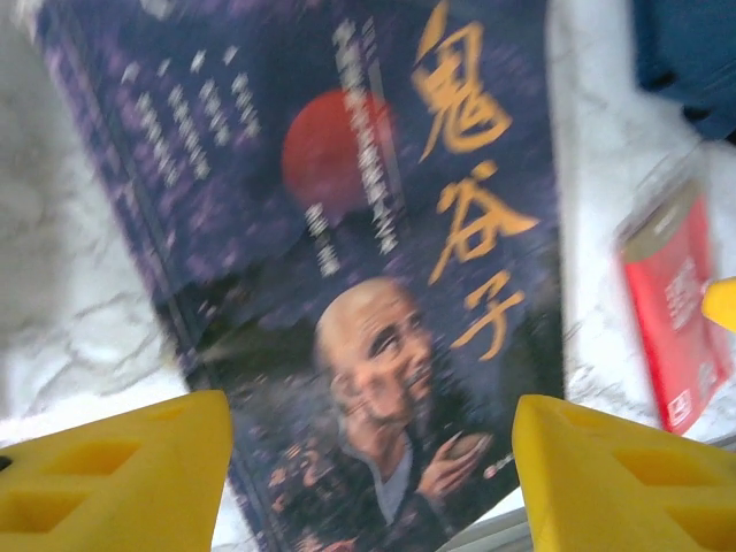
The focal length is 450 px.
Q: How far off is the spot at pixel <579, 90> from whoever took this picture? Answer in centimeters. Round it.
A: The distance from the camera to the spot at pixel <579, 90> is 21 cm.
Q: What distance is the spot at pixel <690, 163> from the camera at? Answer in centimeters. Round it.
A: The camera depth at the spot at pixel <690, 163> is 27 cm.
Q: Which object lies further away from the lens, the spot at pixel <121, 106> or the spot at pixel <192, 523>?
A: Comparing how far the spot at pixel <121, 106> and the spot at pixel <192, 523> are from the camera, the farther is the spot at pixel <121, 106>.
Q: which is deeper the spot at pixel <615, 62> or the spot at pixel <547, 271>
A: Seen from the camera, of the spot at pixel <615, 62> and the spot at pixel <547, 271> the further one is the spot at pixel <615, 62>.
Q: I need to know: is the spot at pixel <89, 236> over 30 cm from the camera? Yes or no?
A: No
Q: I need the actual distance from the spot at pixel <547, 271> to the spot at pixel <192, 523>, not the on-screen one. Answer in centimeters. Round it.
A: The actual distance between the spot at pixel <547, 271> and the spot at pixel <192, 523> is close to 16 cm.
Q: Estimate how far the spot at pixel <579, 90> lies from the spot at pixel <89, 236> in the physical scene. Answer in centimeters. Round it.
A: The straight-line distance between the spot at pixel <89, 236> and the spot at pixel <579, 90> is 21 cm.
